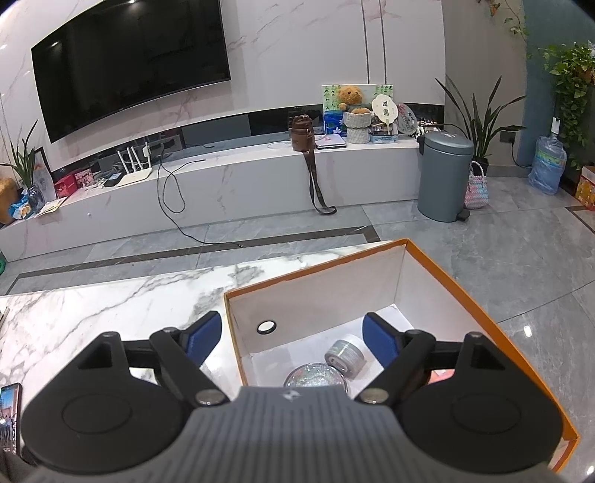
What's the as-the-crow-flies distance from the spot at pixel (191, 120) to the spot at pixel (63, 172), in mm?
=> Straight line: 1058 mm.
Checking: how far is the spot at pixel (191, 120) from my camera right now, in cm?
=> The depth is 130.2 cm.
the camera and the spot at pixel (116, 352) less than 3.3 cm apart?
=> No.
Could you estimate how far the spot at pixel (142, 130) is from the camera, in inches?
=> Maybe 50.9 in.
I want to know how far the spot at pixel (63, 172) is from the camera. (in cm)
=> 137.1 cm, roughly.
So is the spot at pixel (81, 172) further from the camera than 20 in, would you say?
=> Yes.
